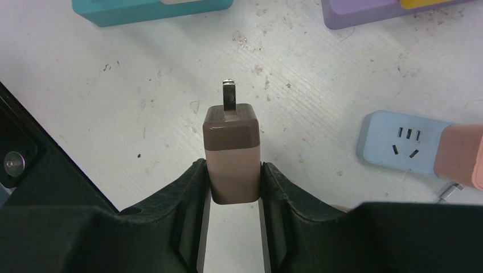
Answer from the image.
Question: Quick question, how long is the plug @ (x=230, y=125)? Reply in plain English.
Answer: The longest visible dimension of the plug @ (x=230, y=125) is 6.3 cm.

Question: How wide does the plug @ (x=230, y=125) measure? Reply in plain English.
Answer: The plug @ (x=230, y=125) measures 2.6 cm across.

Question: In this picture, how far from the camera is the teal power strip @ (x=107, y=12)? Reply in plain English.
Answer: By my estimate, the teal power strip @ (x=107, y=12) is 24.2 cm from the camera.

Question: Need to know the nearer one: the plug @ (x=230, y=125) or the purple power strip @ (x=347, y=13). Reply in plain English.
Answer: Weighing the plug @ (x=230, y=125) against the purple power strip @ (x=347, y=13) for camera distance, the nearer is the plug.

